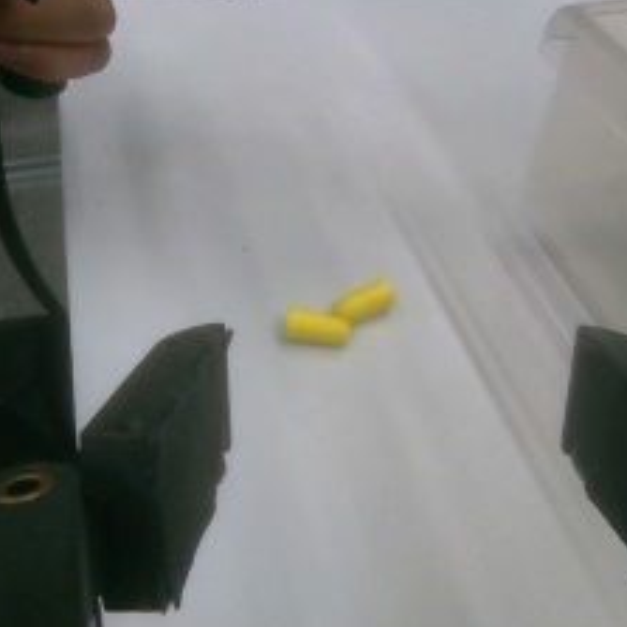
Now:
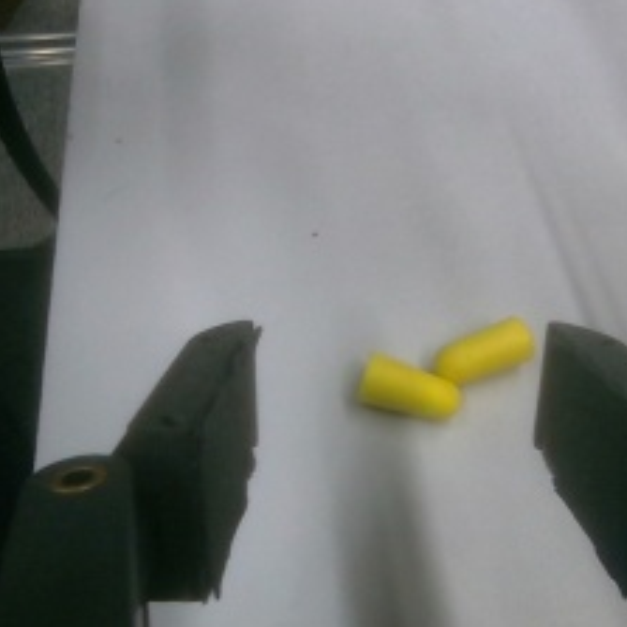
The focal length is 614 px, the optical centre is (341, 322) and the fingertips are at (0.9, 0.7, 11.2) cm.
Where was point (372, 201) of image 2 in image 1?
[281, 223]
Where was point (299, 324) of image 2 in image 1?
[240, 301]
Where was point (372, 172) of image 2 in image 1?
[279, 207]
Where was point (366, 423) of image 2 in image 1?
[292, 353]
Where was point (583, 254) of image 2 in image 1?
[424, 241]
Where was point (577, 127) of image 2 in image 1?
[413, 167]
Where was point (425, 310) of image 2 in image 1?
[323, 282]
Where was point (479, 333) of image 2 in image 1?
[360, 288]
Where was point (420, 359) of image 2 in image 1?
[324, 307]
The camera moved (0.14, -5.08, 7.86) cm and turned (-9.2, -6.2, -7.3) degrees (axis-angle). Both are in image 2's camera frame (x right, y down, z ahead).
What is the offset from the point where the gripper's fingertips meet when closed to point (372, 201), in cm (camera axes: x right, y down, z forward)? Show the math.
Match in image 1: (281, 223)
Lens distortion: small
Without the rotation = (281, 223) rotated by (9.2, 6.2, 7.3) degrees = (366, 116)
Disparity in y = 116 − 201 = -85 px
Pixels from centre = 116 − 322 = -206 px
Depth = (focal length × move down − pixels from centre × move ahead) ÷ disparity = (614 × (-5.08) − (-206) × 7.86) ÷ (-85) = (-3119.12 − (-1619.16)) ÷ (-85) = -1499.96 ÷ (-85) = 17.6 cm
Right of the camera = (x − centre x) × depth ÷ focal length = (372 − 341) × 17.6 ÷ 614 = 0.9 cm
Down from the camera = (y − centre y) × depth ÷ focal length = (201 − 322) × 17.6 ÷ 614 = -3.5 cm
Offset = (right, down, depth) − fingertips = (0.9, -3.5, 17.6) − (0.9, 0.7, 11.2) = (0.0, -4.2, 6.4) cm
Between the fingers? no
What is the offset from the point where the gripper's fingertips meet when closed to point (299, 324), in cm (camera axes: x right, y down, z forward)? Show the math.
Match in image 1: (240, 301)
Lens distortion: small
Without the rotation = (240, 301) rotated by (9.2, 6.2, 7.3) degrees = (316, 193)
Disparity in y = 193 − 324 = -131 px
Pixels from centre = 193 − 322 = -129 px
Depth = (focal length × move down − pixels from centre × move ahead) ÷ disparity = (614 × (-5.08) − (-129) × 7.86) ÷ (-131) = (-3119.12 − (-1013.94)) ÷ (-131) = -2105.18 ÷ (-131) = 16.1 cm
Right of the camera = (x − centre x) × depth ÷ focal length = (299 − 341) × 16.1 ÷ 614 = -1.1 cm
Down from the camera = (y − centre y) × depth ÷ focal length = (324 − 322) × 16.1 ÷ 614 = 0.1 cm
Offset = (right, down, depth) − fingertips = (-1.1, 0.1, 16.1) − (0.9, 0.7, 11.2) = (-2.0, -0.6, 4.9) cm
Between the fingers? no
